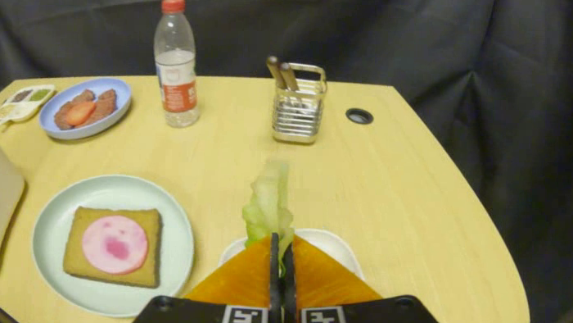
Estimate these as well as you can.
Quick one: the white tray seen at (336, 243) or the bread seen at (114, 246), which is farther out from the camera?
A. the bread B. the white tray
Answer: B
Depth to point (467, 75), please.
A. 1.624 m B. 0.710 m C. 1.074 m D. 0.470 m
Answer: B
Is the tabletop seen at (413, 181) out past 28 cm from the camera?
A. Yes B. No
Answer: A
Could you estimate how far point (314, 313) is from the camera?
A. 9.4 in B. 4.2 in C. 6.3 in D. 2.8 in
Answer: D
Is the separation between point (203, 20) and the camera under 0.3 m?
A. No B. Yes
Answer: A
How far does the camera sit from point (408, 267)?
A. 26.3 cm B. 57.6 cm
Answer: A
